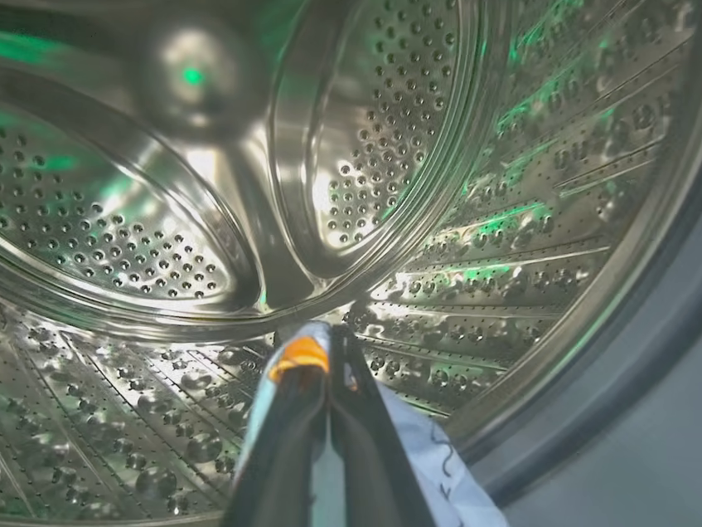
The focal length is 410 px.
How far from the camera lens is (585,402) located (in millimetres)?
145

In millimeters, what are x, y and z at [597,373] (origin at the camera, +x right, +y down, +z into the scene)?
(85, 38, 143)

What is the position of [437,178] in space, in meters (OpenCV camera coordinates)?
(0.074, -0.073, 0.357)

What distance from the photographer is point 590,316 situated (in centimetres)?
15.0

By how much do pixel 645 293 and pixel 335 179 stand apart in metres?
0.267

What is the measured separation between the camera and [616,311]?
0.460 feet

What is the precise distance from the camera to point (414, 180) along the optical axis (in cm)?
36.6

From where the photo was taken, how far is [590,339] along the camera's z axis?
0.487ft

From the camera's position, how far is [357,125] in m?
0.346

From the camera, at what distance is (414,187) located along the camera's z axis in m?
0.368

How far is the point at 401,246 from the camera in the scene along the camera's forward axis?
38.4 cm

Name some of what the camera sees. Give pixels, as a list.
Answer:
- clothes (450,490)
- steel drum (81,225)
